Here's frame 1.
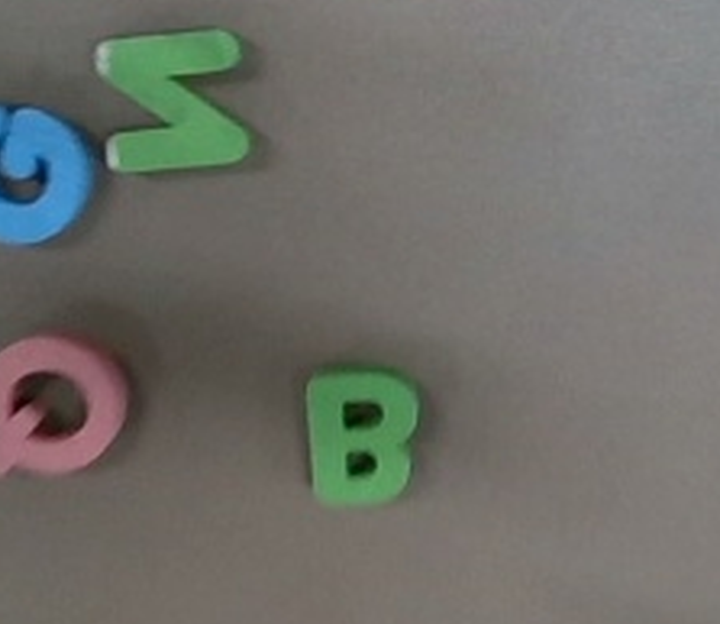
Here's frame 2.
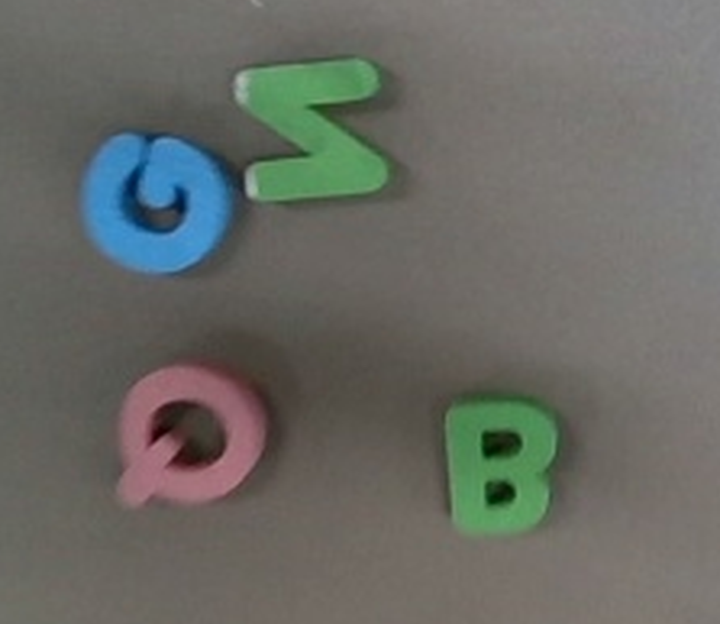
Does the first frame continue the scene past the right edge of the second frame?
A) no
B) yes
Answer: B
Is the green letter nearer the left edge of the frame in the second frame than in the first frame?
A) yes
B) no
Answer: B
